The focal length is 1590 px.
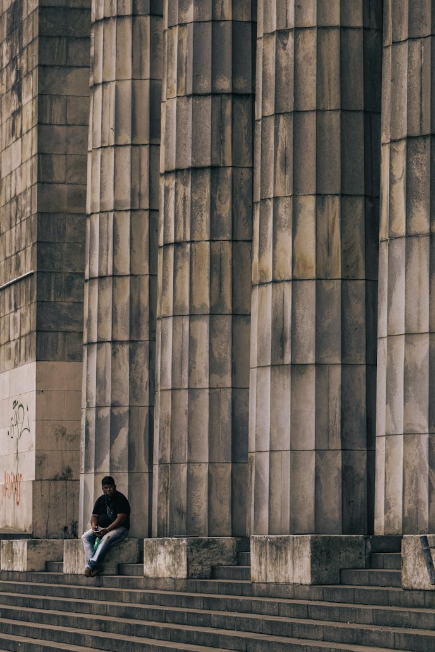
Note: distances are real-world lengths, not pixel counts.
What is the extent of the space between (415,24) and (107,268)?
11.6m

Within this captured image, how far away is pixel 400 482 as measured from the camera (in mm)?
18800

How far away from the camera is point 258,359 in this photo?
73.5ft

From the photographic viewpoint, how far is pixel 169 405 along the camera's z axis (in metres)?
25.1

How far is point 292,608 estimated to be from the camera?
62.4ft

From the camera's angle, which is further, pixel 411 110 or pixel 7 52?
pixel 7 52

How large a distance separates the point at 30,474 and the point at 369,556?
1738 cm

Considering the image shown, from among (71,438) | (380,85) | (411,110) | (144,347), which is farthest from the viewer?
(71,438)

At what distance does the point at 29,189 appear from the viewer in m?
37.4

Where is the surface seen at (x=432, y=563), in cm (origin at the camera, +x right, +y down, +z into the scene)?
(235, 260, 1734)

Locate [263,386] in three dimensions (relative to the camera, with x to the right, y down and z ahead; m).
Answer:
(0.64, 0.85, 22.22)

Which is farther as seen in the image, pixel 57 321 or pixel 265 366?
pixel 57 321

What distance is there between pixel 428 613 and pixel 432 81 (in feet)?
21.3

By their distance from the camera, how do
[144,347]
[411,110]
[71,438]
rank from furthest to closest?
[71,438] > [144,347] > [411,110]

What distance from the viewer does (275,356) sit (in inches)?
868

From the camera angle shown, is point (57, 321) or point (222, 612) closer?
point (222, 612)

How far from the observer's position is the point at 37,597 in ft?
90.9

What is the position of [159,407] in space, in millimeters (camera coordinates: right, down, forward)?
(-944, 1312, 25591)

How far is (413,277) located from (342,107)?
13.4 feet

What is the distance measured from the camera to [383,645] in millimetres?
16111

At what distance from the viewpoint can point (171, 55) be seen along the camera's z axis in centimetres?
2577

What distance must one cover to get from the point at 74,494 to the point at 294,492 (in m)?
15.5

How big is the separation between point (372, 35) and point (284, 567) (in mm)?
7481
